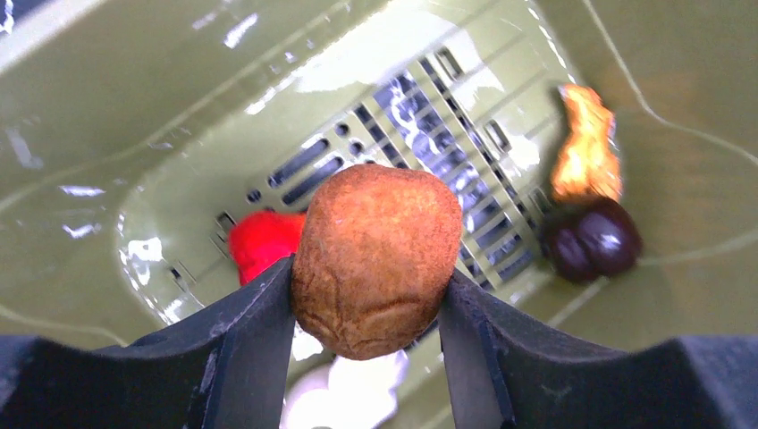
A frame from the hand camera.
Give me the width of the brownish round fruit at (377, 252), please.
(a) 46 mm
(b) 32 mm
(a) 46 mm
